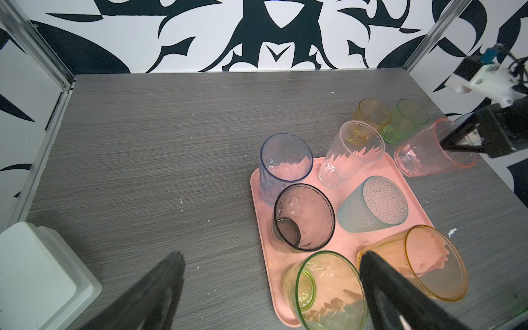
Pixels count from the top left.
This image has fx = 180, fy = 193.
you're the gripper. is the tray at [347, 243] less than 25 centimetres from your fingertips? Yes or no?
no
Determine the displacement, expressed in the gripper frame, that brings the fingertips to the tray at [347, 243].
right 15.8 centimetres, down 22.3 centimetres, forward 19.7 centimetres
